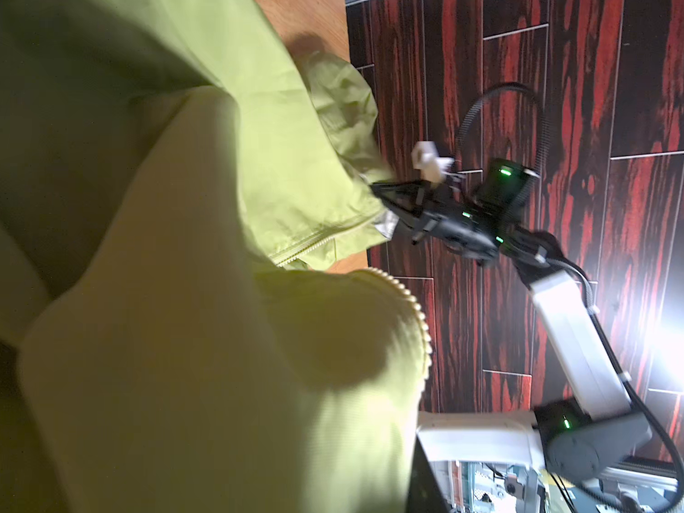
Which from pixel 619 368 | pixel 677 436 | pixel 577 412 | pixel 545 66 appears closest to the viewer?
pixel 619 368

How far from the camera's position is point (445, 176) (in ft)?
1.364

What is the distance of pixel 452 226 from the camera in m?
0.390

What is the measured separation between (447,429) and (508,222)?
29.4cm

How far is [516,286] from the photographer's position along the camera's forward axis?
64.2 cm

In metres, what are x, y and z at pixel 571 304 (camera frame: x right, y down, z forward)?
(0.285, 0.055, 0.350)

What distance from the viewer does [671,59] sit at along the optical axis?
46.2 centimetres

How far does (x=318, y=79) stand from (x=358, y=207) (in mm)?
181

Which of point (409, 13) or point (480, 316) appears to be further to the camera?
point (480, 316)

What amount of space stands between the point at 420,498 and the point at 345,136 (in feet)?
1.506

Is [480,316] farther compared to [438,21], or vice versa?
[480,316]

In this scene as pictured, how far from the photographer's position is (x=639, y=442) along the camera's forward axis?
316mm

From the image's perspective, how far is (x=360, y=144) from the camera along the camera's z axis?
489mm

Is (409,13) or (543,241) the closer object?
(543,241)

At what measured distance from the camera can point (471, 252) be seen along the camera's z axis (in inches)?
16.39

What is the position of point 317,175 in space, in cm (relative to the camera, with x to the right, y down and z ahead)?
(-2.3, -8.2, 34.1)

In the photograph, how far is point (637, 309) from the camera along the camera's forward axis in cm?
55.5

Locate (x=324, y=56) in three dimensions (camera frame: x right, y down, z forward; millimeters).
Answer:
(-21, -270, 459)

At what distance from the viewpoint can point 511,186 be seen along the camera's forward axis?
385mm

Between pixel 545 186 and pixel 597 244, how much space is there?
0.150 m

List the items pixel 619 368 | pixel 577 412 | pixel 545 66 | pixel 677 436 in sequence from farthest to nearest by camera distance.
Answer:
pixel 677 436 → pixel 545 66 → pixel 577 412 → pixel 619 368

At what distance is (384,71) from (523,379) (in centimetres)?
73.4

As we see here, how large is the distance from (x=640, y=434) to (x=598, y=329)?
0.383 feet
